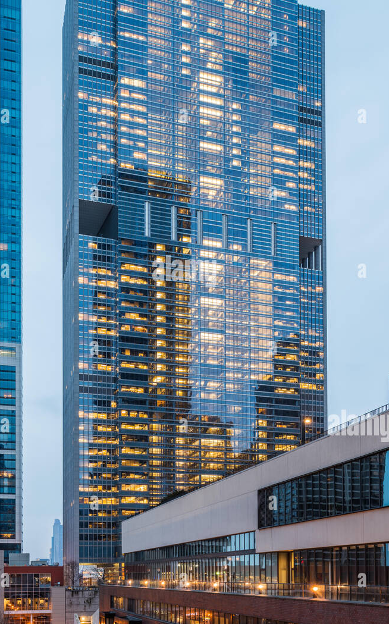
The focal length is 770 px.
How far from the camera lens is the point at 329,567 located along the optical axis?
36.2 meters

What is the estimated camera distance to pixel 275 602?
1486 inches

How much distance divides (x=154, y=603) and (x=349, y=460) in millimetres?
36207

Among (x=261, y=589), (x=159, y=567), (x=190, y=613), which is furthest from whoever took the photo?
(x=159, y=567)

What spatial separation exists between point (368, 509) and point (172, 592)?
1183 inches

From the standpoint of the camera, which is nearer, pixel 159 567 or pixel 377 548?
pixel 377 548

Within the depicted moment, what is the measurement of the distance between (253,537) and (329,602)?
15469 mm

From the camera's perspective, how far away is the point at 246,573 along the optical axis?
48.1 meters

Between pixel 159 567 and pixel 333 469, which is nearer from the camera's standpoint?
pixel 333 469

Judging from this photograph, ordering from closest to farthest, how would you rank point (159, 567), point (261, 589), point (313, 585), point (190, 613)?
point (313, 585) → point (261, 589) → point (190, 613) → point (159, 567)

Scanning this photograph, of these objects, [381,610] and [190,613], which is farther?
[190,613]

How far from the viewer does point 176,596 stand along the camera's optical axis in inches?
2237

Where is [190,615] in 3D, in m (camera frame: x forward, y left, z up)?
(53.16, 0.27, -20.75)

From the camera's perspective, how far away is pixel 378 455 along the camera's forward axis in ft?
105

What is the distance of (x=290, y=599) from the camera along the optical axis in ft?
117

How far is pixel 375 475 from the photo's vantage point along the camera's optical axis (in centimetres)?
3231

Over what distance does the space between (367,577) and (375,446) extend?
5346mm

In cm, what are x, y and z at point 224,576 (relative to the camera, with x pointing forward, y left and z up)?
(5201, -200, -1768)

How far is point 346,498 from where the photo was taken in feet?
114

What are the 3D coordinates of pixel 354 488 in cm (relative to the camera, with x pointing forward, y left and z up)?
(3397, -696, -768)

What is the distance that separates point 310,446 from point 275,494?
553 centimetres

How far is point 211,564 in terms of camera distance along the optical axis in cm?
5526

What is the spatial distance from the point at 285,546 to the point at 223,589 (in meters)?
6.77
